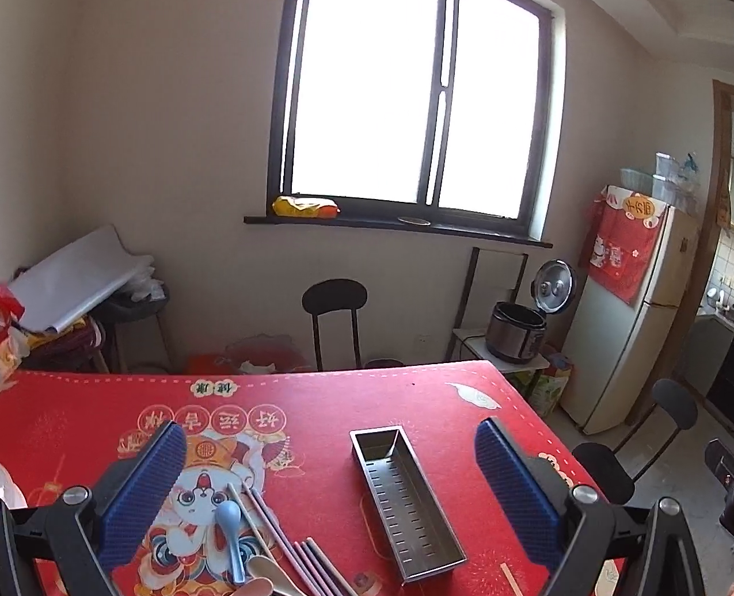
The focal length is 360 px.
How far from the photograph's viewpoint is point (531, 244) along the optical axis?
1738 mm

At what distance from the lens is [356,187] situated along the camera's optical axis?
1.510 metres

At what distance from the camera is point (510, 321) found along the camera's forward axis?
4.840 ft

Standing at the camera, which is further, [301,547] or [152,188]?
[152,188]

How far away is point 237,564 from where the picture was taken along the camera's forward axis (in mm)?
341

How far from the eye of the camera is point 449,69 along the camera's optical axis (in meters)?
1.367

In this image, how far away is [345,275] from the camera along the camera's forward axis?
4.909 feet

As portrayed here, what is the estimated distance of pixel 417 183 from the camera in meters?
1.586

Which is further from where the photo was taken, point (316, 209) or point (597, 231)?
point (597, 231)

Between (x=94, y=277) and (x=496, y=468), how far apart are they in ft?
4.026

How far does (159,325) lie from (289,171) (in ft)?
2.667

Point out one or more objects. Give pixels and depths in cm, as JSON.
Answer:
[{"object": "red table mat", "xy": [88, 431], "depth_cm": 47.3}]

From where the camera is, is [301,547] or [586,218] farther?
[586,218]

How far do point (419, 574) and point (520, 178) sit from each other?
6.254ft

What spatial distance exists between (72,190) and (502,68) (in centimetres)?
205.8

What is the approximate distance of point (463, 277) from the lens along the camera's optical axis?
169.7 centimetres

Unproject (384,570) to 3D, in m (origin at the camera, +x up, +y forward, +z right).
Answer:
(-0.368, 0.379, 0.036)

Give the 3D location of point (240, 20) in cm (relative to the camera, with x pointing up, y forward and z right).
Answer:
(105.6, 96.5, -43.0)
